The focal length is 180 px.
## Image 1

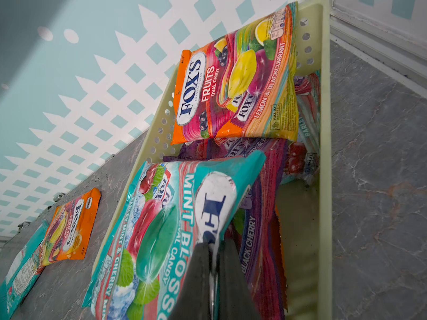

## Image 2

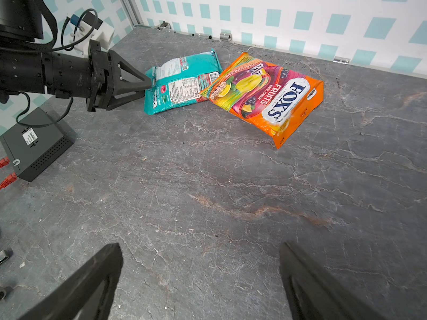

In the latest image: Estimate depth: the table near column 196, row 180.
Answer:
Close to 27.1 centimetres.
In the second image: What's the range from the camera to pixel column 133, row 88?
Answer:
29.6 centimetres from the camera.
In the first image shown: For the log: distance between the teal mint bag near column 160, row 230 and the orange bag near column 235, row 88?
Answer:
My estimate is 14.7 centimetres.
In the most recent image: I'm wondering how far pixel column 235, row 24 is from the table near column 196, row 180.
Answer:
Approximately 38.9 centimetres.
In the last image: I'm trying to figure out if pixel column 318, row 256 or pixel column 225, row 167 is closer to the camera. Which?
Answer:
Going with pixel column 318, row 256.
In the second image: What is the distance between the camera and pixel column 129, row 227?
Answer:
Depth: 24.9 centimetres.
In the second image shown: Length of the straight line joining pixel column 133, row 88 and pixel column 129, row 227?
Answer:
21.2 centimetres or so.
